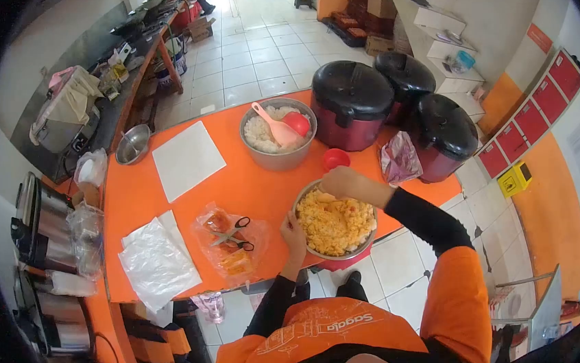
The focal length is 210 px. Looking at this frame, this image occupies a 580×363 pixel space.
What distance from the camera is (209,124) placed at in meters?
0.795

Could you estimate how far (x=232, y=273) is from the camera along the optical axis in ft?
1.794

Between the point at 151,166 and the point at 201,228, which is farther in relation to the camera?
the point at 151,166

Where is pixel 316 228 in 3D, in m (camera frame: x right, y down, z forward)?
(0.068, 0.124, 0.540)

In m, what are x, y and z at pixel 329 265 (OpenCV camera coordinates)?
(0.207, 0.448, 1.042)

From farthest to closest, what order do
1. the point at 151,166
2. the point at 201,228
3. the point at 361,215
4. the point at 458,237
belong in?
1. the point at 151,166
2. the point at 201,228
3. the point at 361,215
4. the point at 458,237

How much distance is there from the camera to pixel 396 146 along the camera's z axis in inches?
25.52

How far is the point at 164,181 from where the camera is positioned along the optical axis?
69.8cm

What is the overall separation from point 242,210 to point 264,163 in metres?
0.176

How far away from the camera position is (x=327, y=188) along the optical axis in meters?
0.430

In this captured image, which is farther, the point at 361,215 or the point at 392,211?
the point at 361,215

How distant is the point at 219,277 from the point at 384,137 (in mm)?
754

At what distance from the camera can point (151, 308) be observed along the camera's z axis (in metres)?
0.446

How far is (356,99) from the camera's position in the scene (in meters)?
0.565

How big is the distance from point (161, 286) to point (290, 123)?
2.114 ft

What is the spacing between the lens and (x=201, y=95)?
2.171m

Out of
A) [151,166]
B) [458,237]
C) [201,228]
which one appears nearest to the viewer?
[458,237]

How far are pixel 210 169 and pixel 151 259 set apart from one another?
0.384m

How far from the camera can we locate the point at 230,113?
2.653 feet

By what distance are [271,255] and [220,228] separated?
0.175 m

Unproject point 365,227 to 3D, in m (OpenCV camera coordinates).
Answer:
(0.200, 0.125, 0.529)

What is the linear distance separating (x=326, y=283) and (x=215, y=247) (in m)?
1.015

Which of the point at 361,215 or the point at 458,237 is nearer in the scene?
the point at 458,237
